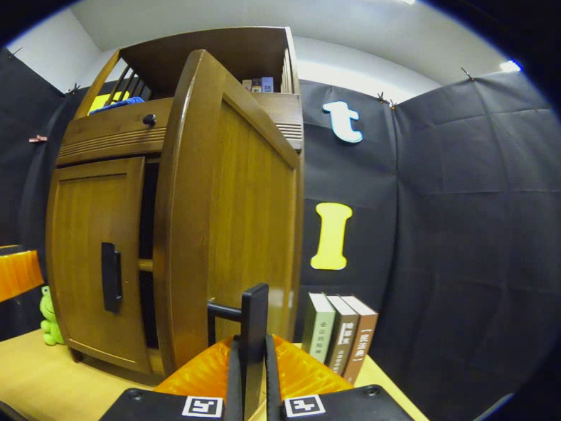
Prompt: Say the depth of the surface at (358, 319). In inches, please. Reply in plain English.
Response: It's 16.4 in away.

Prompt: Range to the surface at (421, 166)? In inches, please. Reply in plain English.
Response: Depth: 36.0 in.

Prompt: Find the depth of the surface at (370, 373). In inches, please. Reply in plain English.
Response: It's about 19.5 in away.

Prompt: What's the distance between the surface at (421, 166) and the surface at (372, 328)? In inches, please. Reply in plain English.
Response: It comes to 34.1 in.

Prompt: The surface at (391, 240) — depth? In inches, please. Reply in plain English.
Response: The camera is 40.4 in from the surface at (391, 240).

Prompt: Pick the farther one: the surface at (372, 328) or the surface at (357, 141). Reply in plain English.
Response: The surface at (357, 141).

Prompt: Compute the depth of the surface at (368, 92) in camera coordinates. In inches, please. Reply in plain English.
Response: The surface at (368, 92) sits about 48.5 in away.

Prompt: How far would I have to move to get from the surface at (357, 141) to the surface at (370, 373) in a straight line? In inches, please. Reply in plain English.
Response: Approximately 42.6 in.

